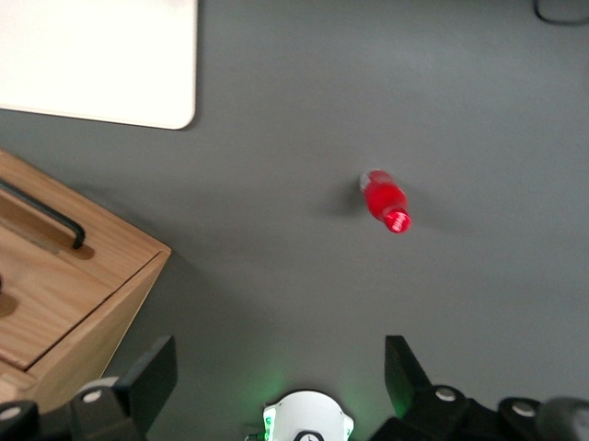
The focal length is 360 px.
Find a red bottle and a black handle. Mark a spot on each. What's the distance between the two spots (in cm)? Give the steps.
Red bottle: at (385, 197), depth ≈ 45.3 cm
Black handle: at (5, 186), depth ≈ 47.9 cm
Gap in the image plane ≈ 51.2 cm
Depth gap = 47.9 − 45.3 = 2.6 cm
Distance = √(gap in the image plane² + depth gap²) = √(51.2² + 2.6²) = 51.3 cm
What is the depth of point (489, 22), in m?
0.501
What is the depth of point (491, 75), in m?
0.523
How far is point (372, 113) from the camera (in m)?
0.548
